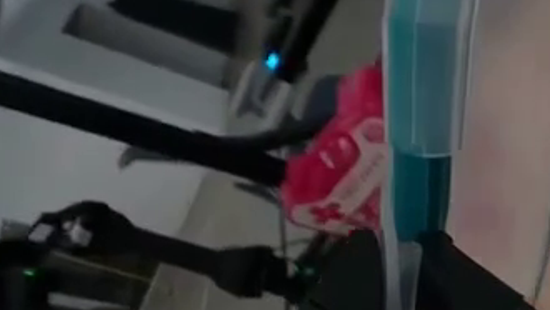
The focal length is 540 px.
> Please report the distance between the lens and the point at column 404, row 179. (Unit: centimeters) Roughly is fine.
~10 centimeters
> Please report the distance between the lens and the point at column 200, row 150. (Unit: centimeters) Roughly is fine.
~76 centimeters
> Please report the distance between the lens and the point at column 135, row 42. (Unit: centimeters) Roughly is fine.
~493 centimeters
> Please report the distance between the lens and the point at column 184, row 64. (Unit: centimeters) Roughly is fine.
~505 centimeters
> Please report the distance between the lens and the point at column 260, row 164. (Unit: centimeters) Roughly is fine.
~78 centimeters
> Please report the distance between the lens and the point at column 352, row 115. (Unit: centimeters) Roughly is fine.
~60 centimeters
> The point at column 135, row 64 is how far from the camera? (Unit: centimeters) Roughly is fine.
~500 centimeters
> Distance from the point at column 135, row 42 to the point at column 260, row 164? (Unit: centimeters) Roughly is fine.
~442 centimeters
